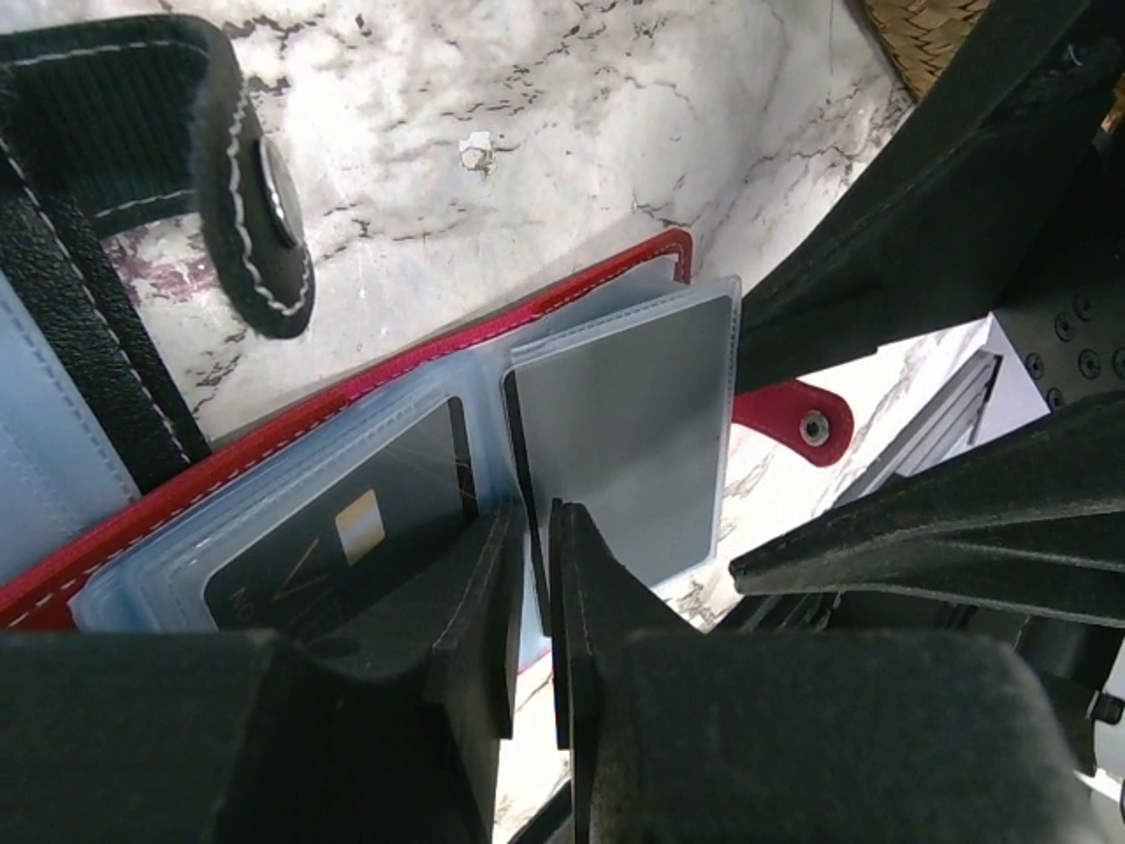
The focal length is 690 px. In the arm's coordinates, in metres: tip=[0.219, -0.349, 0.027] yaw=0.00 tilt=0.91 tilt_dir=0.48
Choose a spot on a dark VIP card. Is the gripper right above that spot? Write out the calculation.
Dark VIP card: at (405, 505)
Going straight down, the gripper lands at: (532, 515)
Error right in the picture ≈ -0.032 m
Error up in the picture ≈ 0.019 m
Picture right, in the arm's axes = (cos(yaw), sin(yaw)) = (cos(0.00), sin(0.00)) = (1.000, 0.000)
Picture up, in the arm's axes = (-sin(yaw), cos(yaw)) = (0.000, 1.000)
Move = error right × picture right + error up × picture up = -0.032 × (1.000, 0.000) + 0.019 × (0.000, 1.000) = (-0.032, 0.019) m
New position = tip + move = (0.219, -0.349) + (-0.032, 0.019) = (0.187, -0.330) m
Length of the move = √((-0.032)² + 0.019²) = 0.037 m
Lined up (within 0.02 m)? 0.037 ≥ 0.02, so no
